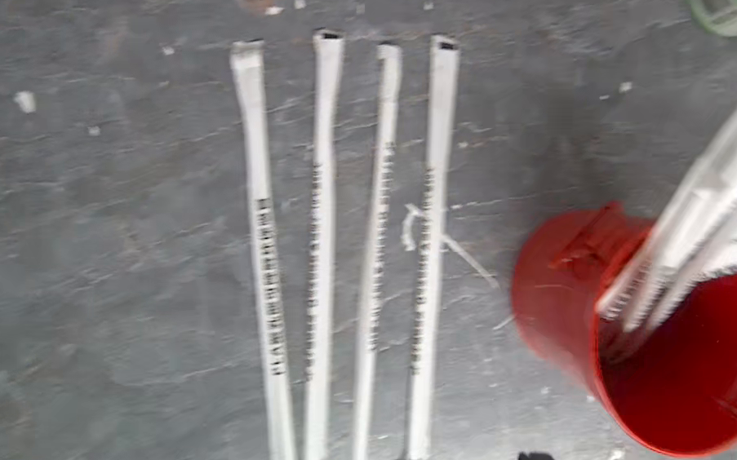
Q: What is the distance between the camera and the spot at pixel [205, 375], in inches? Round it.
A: 13
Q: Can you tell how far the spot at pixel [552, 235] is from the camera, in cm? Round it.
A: 29
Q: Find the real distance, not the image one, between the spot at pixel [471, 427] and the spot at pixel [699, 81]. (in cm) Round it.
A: 25
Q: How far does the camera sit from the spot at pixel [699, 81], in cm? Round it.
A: 32
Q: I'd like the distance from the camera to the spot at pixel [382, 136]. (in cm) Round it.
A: 31
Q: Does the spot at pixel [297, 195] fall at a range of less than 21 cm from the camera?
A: No.
